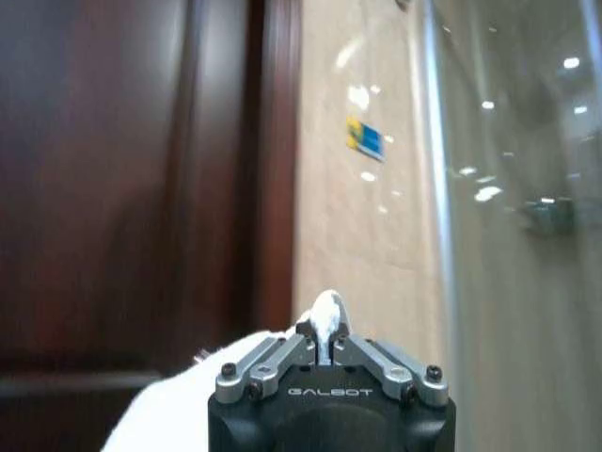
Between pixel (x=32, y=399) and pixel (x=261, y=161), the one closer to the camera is pixel (x=32, y=399).
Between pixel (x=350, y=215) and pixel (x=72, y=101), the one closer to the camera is pixel (x=72, y=101).
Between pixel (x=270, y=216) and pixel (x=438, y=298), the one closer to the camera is pixel (x=270, y=216).
